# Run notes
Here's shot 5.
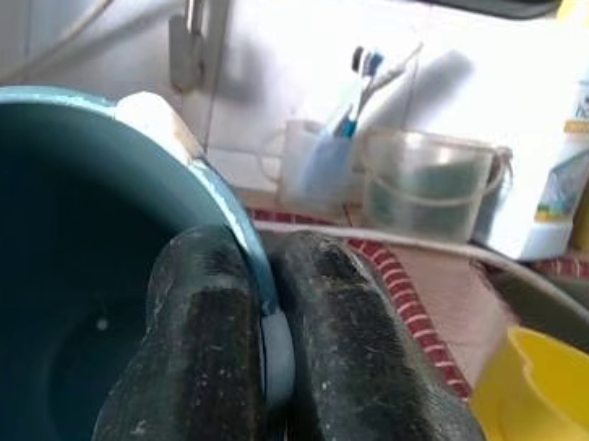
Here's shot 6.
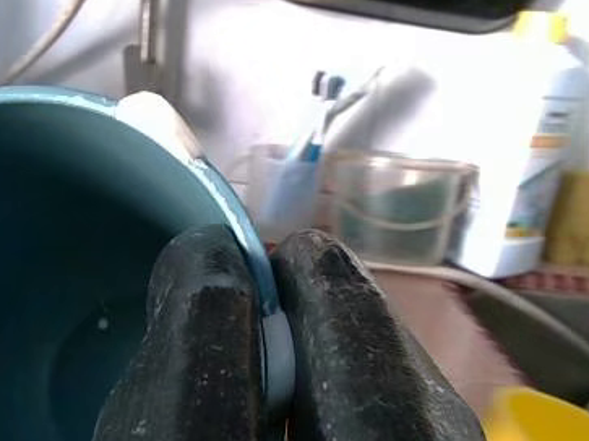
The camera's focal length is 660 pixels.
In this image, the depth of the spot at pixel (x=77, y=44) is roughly 56.6cm.
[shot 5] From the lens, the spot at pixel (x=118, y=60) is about 60.9cm away.
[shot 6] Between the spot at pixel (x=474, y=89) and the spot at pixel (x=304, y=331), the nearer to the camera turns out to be the spot at pixel (x=304, y=331).
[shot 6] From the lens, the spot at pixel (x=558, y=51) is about 54.8cm away.
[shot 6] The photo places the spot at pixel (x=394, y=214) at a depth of 53.6cm.
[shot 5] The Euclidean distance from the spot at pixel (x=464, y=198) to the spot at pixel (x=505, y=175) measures 5.5cm.
